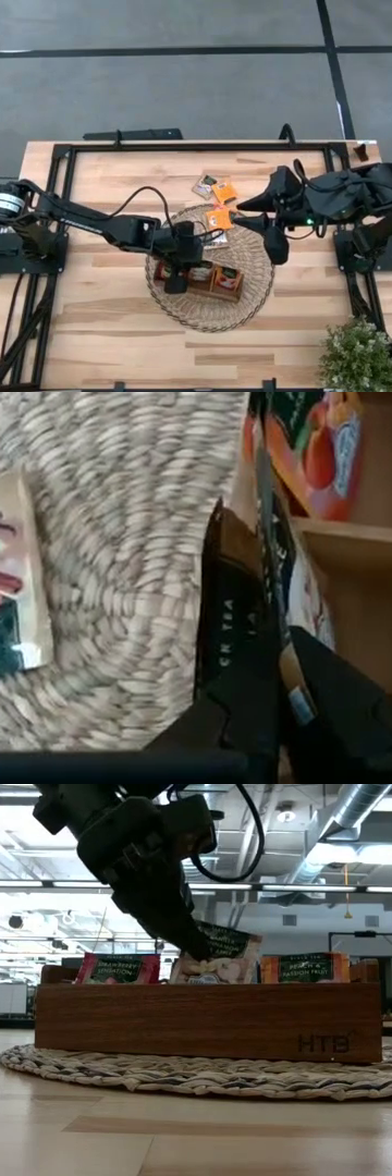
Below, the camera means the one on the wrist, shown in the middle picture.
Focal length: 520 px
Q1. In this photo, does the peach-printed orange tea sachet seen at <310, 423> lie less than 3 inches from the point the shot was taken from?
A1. No

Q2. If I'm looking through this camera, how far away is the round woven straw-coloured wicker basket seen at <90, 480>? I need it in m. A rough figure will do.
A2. 0.21 metres

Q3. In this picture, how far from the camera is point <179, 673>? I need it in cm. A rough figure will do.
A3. 19 centimetres

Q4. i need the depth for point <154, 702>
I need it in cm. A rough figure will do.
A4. 18 centimetres

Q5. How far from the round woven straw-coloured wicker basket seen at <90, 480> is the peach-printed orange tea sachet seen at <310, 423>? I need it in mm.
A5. 95 millimetres

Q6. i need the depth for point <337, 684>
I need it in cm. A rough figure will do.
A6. 8 centimetres

